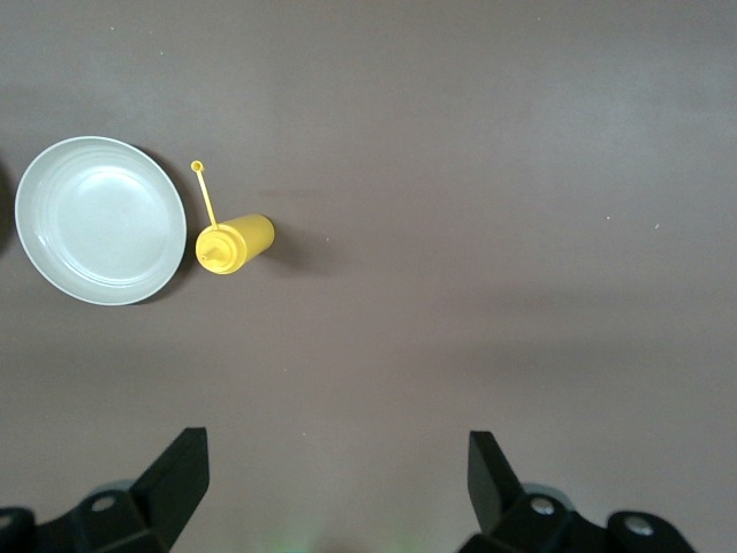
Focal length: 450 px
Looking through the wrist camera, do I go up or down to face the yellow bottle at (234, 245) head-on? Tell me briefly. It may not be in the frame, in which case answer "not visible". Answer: Looks like up.
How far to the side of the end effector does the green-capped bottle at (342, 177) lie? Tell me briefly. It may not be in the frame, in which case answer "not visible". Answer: not visible
